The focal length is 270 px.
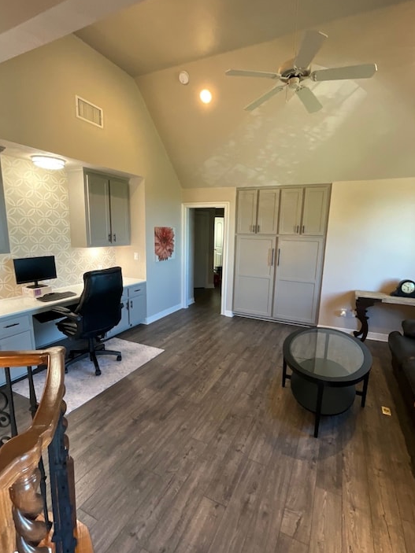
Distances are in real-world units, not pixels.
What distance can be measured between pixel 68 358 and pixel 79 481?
5.71 ft

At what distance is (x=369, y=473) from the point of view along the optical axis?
1.85 meters

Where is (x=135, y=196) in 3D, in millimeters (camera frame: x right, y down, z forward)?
(-1112, -1248, 4224)

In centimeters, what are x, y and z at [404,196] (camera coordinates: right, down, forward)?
(273, -111, 373)

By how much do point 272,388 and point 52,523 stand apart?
2.17m

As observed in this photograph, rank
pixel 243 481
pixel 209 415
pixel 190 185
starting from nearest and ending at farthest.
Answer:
pixel 243 481, pixel 209 415, pixel 190 185

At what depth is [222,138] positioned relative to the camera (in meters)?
3.88

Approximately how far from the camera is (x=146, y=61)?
10.3 feet

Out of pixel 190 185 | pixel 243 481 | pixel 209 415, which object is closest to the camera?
pixel 243 481

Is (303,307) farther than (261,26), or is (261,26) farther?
(303,307)

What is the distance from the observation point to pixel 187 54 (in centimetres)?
292

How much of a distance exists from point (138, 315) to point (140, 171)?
7.23 ft

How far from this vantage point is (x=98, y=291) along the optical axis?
9.32 ft

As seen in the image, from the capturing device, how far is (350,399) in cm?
239

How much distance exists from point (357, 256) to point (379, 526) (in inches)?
131

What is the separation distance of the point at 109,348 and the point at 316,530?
2.91m

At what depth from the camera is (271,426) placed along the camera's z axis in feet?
7.46

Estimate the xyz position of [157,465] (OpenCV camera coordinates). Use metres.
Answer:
(-0.35, 1.32, 1.89)

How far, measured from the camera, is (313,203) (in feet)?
14.0

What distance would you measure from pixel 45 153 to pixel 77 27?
1.99 m

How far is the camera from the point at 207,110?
3541 mm

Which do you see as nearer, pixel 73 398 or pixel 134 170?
pixel 73 398

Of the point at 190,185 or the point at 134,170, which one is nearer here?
the point at 134,170
